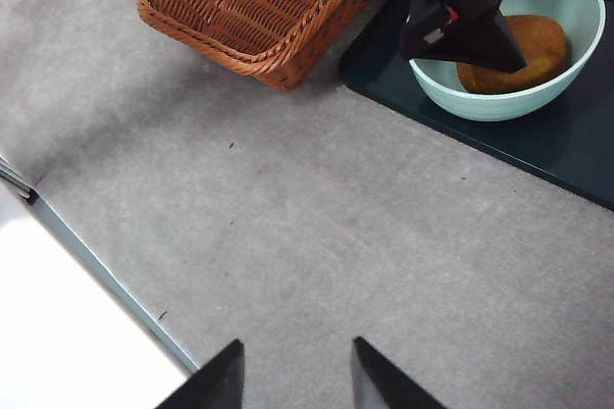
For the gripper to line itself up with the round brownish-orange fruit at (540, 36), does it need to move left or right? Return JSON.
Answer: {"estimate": "right"}
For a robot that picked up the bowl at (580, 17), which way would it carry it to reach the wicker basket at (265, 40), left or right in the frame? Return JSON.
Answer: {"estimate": "left"}
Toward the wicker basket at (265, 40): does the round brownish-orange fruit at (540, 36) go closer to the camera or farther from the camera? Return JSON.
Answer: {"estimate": "farther"}
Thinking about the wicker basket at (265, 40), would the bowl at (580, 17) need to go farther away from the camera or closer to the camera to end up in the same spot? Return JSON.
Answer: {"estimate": "farther"}
